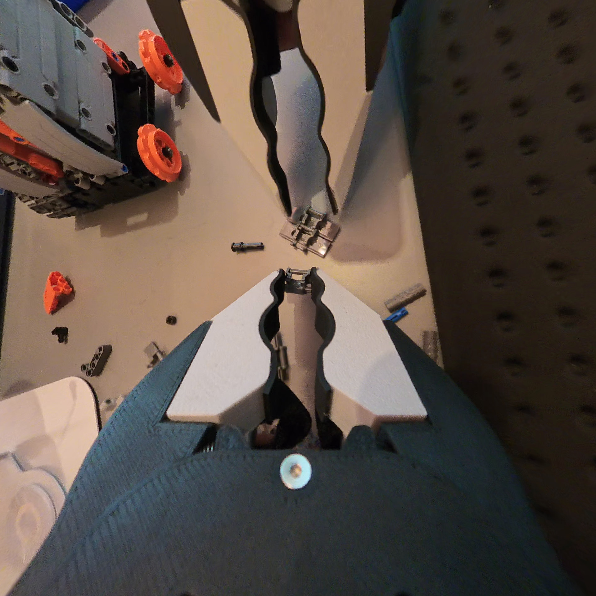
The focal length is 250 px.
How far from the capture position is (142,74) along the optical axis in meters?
0.21

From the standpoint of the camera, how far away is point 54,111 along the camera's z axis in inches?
5.57

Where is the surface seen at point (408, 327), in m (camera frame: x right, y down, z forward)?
(0.068, 0.018, 0.154)

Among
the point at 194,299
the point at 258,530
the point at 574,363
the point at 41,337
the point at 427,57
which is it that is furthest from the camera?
the point at 41,337

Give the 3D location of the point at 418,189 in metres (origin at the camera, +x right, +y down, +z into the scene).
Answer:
(0.073, -0.066, 0.151)

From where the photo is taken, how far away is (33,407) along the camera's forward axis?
0.24 metres

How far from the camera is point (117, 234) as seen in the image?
236 millimetres

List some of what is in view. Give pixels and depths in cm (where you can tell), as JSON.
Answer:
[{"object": "white tray", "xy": [42, 435], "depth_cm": 23.7}, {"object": "black pin", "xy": [247, 246], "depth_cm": 18.7}, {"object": "dark studded mat", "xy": [516, 225], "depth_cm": 12.5}, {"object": "small grey track link", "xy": [298, 280]}]

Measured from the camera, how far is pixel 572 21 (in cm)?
12.5

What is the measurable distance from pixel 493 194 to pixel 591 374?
0.307ft

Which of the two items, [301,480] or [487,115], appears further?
[487,115]

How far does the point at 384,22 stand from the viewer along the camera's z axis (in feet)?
0.30

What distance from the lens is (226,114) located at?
0.12 m

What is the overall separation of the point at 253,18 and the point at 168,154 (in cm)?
12.9

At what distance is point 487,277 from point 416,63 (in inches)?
5.23

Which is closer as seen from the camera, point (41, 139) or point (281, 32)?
point (281, 32)

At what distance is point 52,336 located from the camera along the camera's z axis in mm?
250

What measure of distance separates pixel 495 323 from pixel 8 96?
272mm
